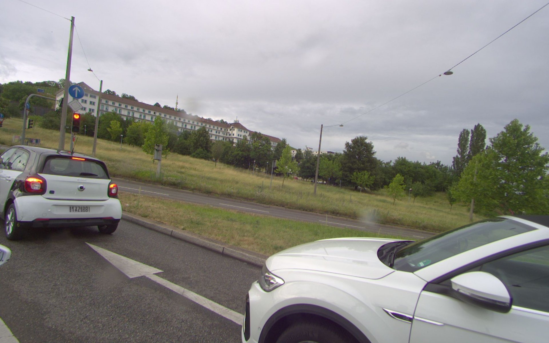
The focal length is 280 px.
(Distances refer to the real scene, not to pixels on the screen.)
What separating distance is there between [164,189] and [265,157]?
60.2m

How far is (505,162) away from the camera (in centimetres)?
2684

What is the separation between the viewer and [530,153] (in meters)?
25.5

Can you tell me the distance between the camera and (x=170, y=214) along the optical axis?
8.60 meters

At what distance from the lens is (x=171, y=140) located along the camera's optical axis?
6019 centimetres

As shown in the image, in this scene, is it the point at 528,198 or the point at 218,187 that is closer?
the point at 218,187

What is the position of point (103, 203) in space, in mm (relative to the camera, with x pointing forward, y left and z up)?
(5280, 3234, -434)

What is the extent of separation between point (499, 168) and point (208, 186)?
91.7 ft

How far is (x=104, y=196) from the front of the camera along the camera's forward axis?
5.34 m

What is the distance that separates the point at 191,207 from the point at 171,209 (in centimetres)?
147

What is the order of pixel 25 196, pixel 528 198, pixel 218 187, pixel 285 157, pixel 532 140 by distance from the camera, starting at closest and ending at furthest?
1. pixel 25 196
2. pixel 218 187
3. pixel 532 140
4. pixel 528 198
5. pixel 285 157

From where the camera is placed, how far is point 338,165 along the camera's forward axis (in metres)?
79.9

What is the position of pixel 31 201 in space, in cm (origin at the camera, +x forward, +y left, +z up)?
(448, 389, -35)

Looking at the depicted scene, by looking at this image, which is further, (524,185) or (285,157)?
(285,157)

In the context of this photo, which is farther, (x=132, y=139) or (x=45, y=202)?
(x=132, y=139)

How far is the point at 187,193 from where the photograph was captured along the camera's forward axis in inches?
772

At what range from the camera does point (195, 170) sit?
160ft

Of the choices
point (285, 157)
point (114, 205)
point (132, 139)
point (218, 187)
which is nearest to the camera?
point (114, 205)

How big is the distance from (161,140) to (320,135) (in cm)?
2433

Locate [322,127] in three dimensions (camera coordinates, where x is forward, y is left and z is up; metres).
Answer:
(42.87, -7.16, 7.64)

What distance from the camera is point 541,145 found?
86.8ft

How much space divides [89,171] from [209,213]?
4874 millimetres

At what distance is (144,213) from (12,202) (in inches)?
131
